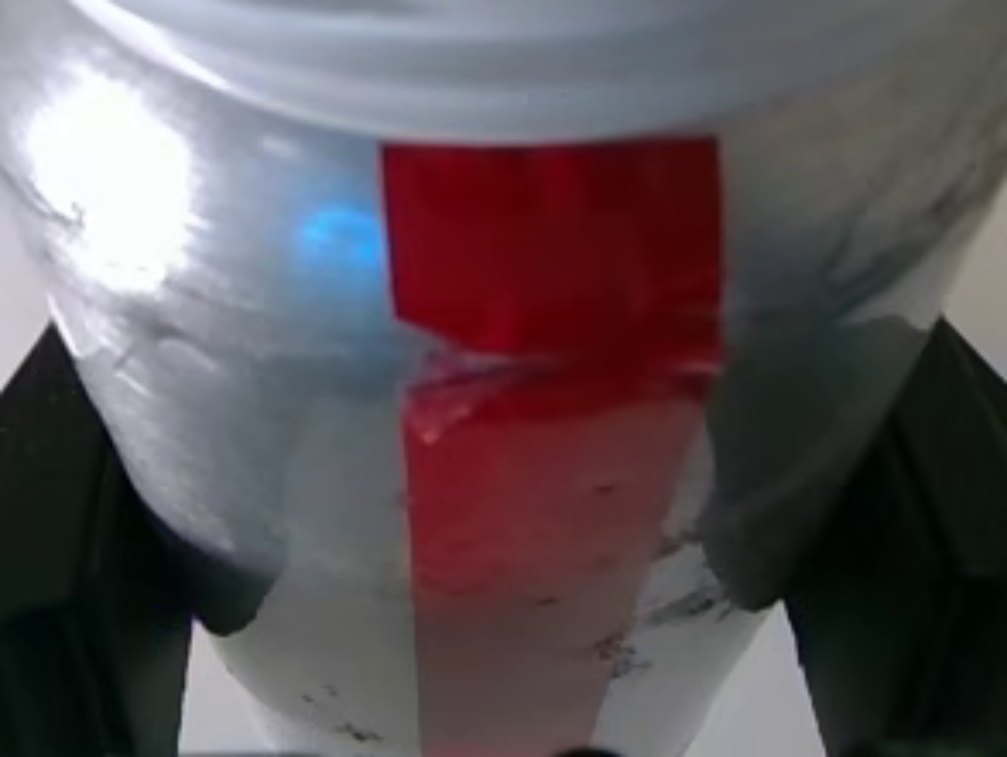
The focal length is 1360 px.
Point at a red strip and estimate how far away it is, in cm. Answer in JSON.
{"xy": [566, 262], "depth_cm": 5.6}
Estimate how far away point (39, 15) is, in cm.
5.9
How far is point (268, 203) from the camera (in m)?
0.057
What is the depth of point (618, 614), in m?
0.079
